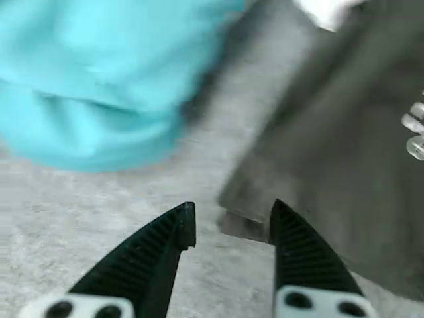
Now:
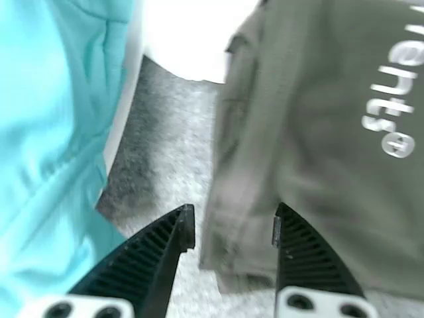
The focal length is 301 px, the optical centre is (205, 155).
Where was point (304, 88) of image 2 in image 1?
[380, 59]
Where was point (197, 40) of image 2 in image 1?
out of view
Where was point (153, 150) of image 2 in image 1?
[228, 64]
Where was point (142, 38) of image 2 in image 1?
out of view
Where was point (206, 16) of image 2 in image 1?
out of view
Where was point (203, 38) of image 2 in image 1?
out of view
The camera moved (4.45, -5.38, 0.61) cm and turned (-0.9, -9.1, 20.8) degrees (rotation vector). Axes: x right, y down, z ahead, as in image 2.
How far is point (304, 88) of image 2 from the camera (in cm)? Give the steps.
Match in image 1: (380, 59)
Lens distortion: small
Without the rotation = (380, 59) rotated by (0.9, 9.1, -20.8) degrees = (397, -28)
Shift in y = -28 − 88 = -116 px
Pixels from centre = -28 − 155 = -183 px
Depth = (focal length × move down − pixels from centre × move ahead) / shift = (301 × (-5.38) − (-183) × 0.61) / (-116) = (-1619.38 − (-111.63)) / (-116) = -1507.75 / (-116) = 13.0 cm
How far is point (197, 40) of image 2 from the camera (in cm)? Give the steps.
Match in image 1: out of view, so can't triangulate
Depth by eye ≈ 13.0 cm
